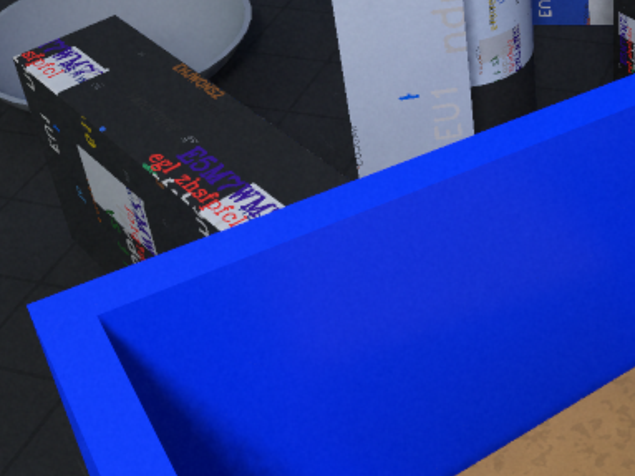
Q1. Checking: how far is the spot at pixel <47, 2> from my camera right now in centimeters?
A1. Roughly 66.5 cm.

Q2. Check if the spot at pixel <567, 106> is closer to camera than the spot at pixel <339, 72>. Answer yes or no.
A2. Yes.

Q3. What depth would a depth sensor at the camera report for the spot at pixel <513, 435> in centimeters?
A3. Roughly 40.6 cm.

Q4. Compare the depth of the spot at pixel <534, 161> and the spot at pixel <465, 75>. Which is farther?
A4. The spot at pixel <465, 75>.

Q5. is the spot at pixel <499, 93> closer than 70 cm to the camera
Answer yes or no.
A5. Yes.

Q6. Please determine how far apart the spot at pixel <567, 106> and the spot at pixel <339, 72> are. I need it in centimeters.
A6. Roughly 27.4 cm.

